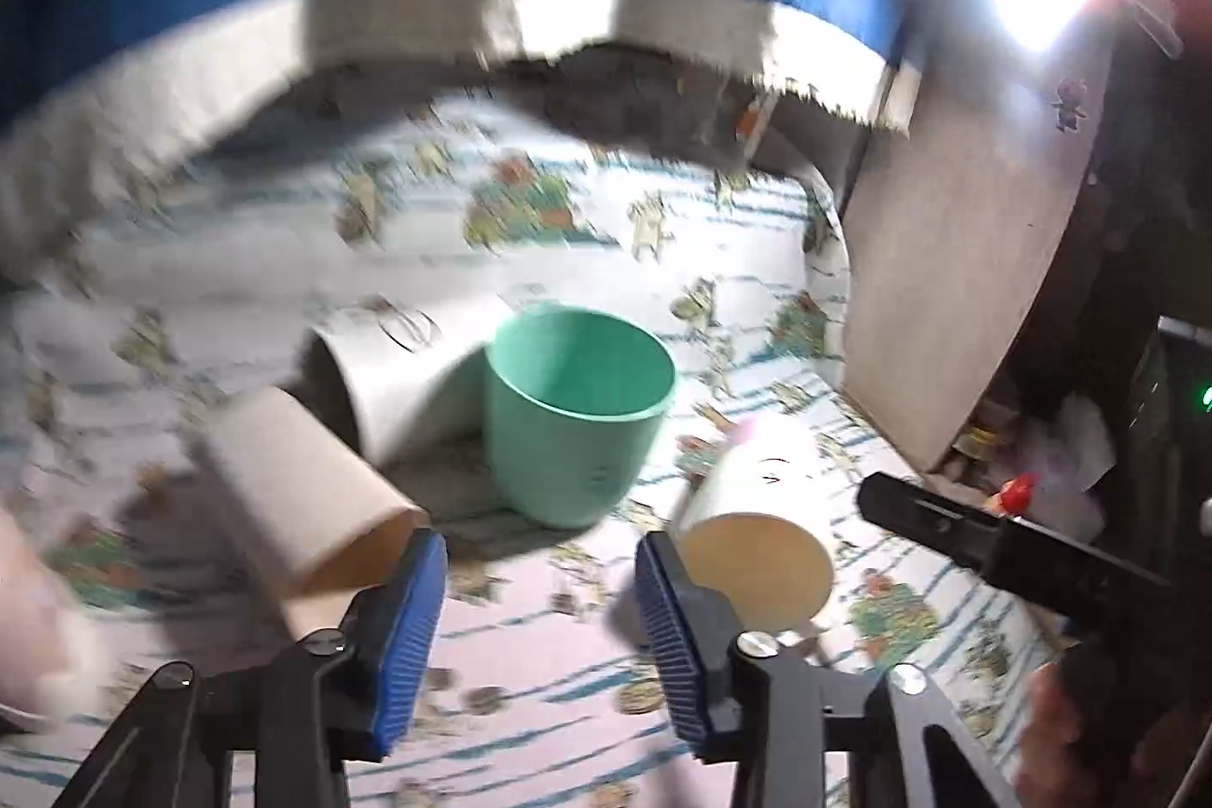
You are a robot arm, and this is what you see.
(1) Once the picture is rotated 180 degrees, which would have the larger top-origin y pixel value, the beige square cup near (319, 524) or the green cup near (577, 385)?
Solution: the green cup
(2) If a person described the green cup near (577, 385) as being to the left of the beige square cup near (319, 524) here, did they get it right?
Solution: no
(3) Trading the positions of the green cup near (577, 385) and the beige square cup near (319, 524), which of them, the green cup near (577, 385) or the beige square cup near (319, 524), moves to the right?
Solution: the beige square cup
